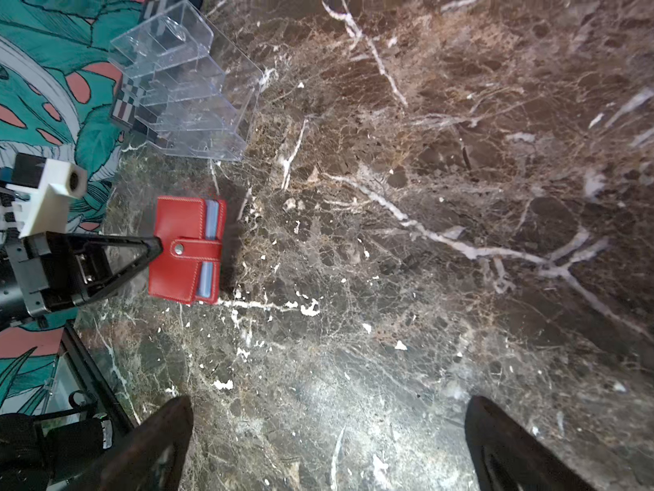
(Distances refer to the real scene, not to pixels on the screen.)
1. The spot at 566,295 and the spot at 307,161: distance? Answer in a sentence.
My estimate is 8.8in.
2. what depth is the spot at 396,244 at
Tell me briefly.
8.4in from the camera.
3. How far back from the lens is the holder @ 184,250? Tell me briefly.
Close to 11.4in.
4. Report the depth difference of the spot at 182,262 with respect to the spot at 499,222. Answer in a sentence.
The spot at 182,262 is farther by 4.4in.
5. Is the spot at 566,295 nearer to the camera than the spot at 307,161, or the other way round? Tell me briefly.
Looks like the spot at 566,295.
